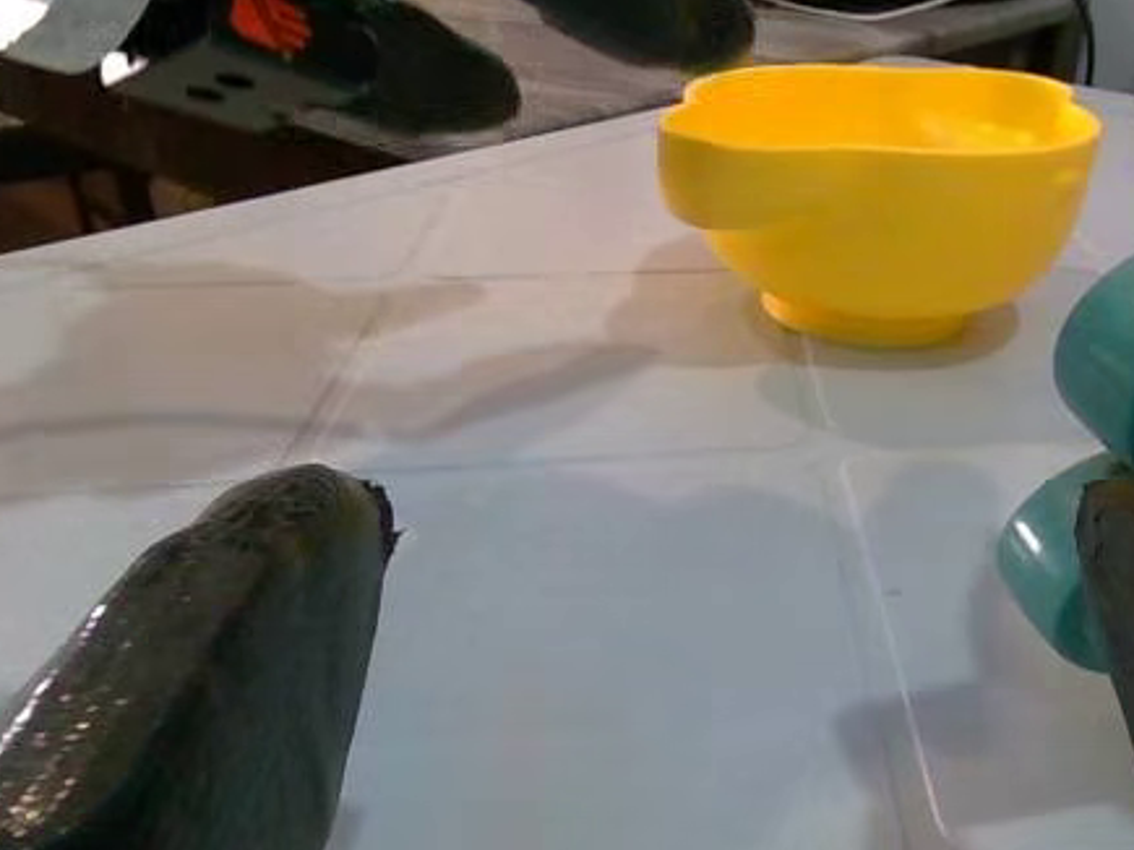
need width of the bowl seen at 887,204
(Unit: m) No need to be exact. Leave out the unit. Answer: 0.10
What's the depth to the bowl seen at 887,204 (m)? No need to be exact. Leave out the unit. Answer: 0.24
